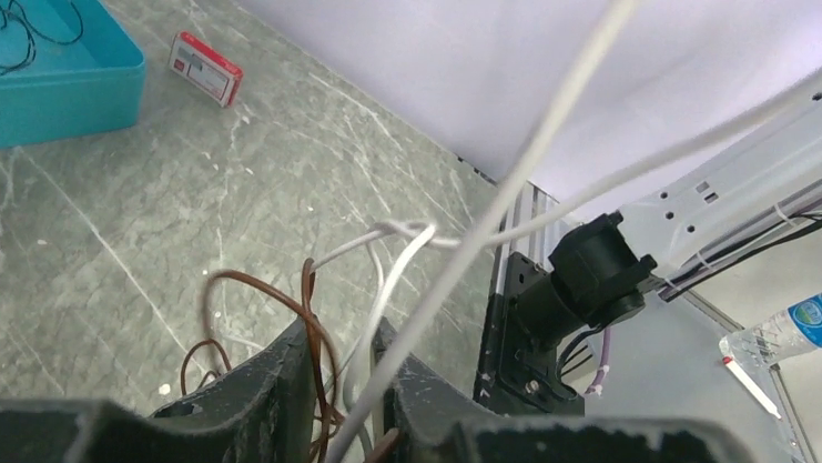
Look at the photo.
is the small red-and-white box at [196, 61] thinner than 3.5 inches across yes
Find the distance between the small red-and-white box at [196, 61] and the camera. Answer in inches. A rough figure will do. Close to 18 inches.
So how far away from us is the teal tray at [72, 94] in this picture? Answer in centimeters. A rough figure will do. Depth: 35 centimeters.
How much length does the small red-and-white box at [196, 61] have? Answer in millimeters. It measures roughly 74 millimeters.
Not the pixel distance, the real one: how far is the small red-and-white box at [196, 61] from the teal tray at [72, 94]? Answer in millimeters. I'd say 148 millimeters.
